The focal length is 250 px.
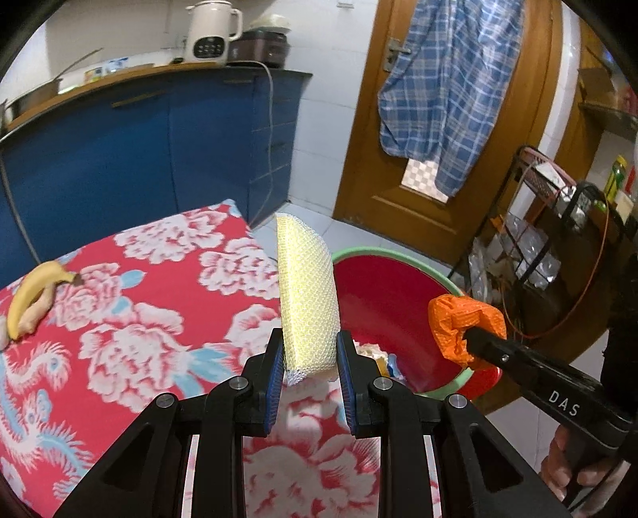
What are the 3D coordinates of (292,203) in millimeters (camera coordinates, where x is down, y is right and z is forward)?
(-419, -130, 1451)

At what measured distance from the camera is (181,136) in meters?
0.56

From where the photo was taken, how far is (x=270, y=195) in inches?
48.16

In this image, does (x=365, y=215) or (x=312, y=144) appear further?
(x=365, y=215)

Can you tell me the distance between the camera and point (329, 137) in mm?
1112

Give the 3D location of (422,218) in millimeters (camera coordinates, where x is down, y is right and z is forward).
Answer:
(-282, 565, 1169)

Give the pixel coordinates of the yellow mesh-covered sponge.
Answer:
(306, 295)

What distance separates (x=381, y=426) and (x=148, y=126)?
0.72 metres

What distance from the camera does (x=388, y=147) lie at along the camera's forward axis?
990mm

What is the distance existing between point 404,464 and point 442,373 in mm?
346

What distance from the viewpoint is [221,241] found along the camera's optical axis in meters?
0.32

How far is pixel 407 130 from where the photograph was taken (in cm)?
91.5

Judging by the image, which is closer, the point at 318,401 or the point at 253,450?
the point at 253,450

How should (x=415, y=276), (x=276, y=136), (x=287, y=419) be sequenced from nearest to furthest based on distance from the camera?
(x=287, y=419) < (x=415, y=276) < (x=276, y=136)

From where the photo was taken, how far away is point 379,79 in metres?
0.82

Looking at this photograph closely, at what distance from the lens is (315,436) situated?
0.549ft

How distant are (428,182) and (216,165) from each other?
94.9 cm

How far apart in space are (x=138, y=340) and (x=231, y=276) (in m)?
0.13
